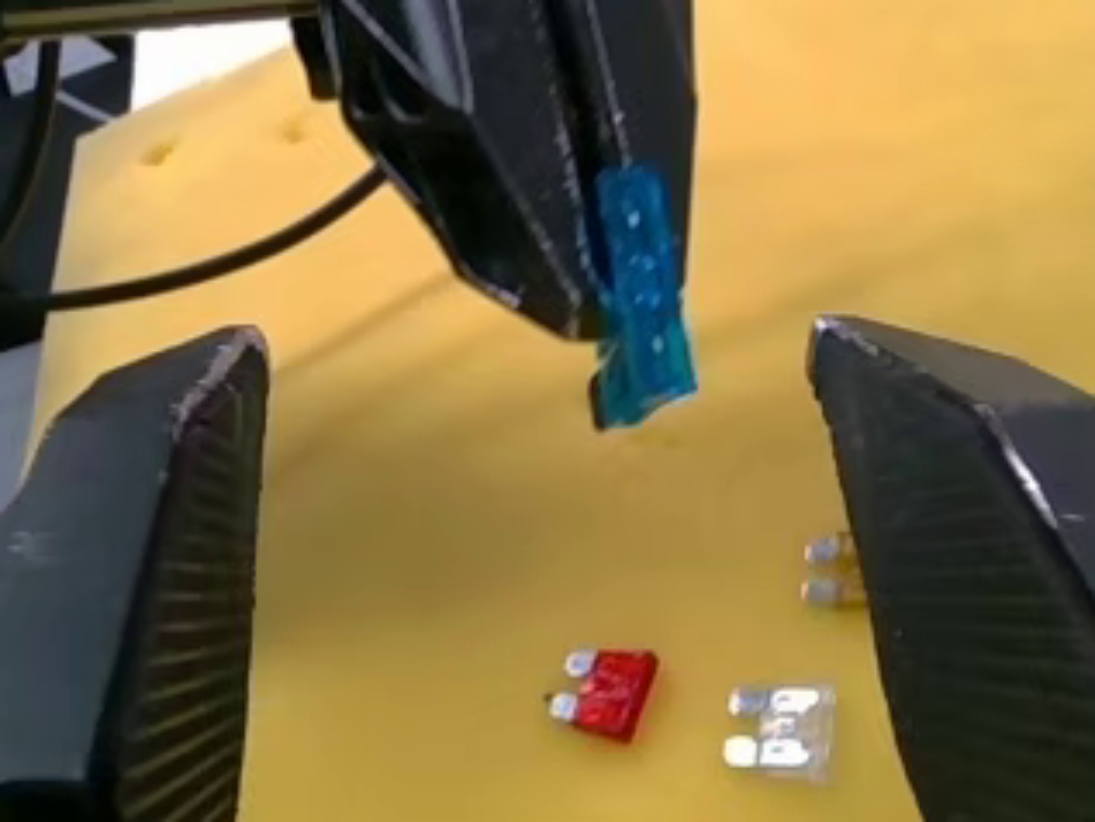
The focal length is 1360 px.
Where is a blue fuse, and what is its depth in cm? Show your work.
Location: (637, 302)
Edges: (645, 167), (645, 419)
Span in pixels = 419 - 167 = 252 px
Physical span: about 1.9 cm
Distance = focal length * physical span / span in pixels = 1360 * 1.9 / 252 = 10.3 cm
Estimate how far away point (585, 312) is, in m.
0.098
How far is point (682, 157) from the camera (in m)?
0.104
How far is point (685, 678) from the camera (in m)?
0.260
